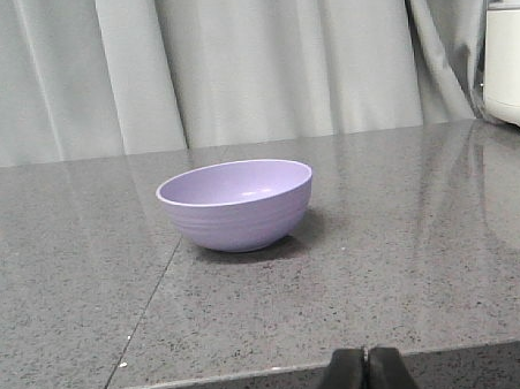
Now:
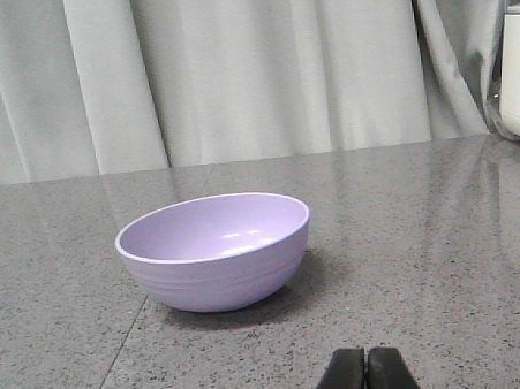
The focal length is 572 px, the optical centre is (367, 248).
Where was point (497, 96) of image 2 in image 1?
[482, 84]
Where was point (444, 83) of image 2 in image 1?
[434, 73]
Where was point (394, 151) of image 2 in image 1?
[389, 134]
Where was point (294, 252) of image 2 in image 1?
[299, 203]
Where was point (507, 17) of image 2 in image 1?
[489, 13]
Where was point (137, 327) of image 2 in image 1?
[174, 263]
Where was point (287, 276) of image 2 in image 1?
[293, 224]
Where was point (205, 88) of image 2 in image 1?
[220, 77]
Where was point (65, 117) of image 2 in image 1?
[95, 104]
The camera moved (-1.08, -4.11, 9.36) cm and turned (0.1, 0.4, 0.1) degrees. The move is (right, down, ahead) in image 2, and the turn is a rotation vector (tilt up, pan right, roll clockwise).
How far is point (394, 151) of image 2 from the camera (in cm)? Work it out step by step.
Match in image 1: (389, 134)
Lens distortion: small
With the camera's turn undone = (389, 134) rotated by (-0.1, -0.4, -0.1) degrees = (385, 135)
Parallax in y = 135 − 151 = -16 px
Pixels from centre = 135 − 248 = -113 px
Depth = (focal length × move down − pixels from centre × move ahead) / parallax = (572 × (-4.11) − (-113) × 9.36) / (-16) = (-2350.92 − (-1057.68)) / (-16) = -1293.24 / (-16) = 80.8 cm
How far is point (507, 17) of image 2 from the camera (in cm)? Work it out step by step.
Match in image 1: (489, 13)
Lens distortion: small
With the camera's turn undone = (489, 13) rotated by (-0.1, -0.4, -0.1) degrees = (484, 14)
Parallax in x = 484 − 507 = -23 px
Pixels from centre = 484 − 367 = 117 px
Depth = (focal length × move right − pixels from centre × move ahead) / parallax = (572 × (-1.08) − 117 × 9.36) / (-23) = (-617.76 − 1095.12) / (-23) = -1712.88 / (-23) = 74.5 cm
